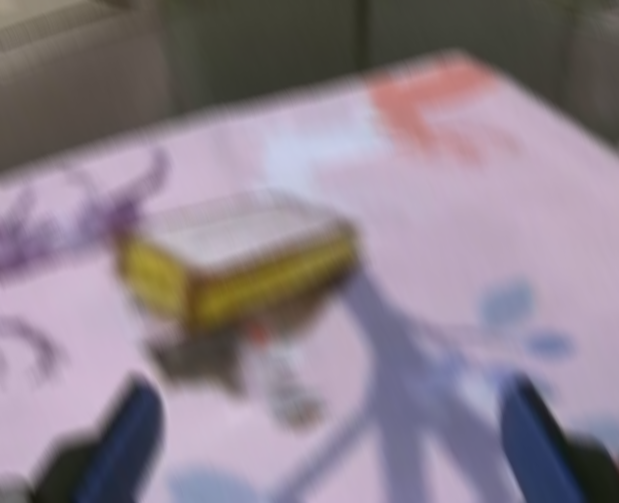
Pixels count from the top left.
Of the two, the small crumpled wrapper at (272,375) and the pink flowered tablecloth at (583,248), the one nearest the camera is the small crumpled wrapper.
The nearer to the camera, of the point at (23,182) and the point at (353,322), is the point at (353,322).
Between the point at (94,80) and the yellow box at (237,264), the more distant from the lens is the point at (94,80).
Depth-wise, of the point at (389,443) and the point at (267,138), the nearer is the point at (389,443).
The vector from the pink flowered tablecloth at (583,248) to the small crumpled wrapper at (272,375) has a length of 20.3 centimetres.
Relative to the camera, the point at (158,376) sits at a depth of 24.8 centimetres.
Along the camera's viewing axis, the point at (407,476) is 20.3 centimetres out.
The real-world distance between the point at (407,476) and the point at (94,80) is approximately 60.8 centimetres.
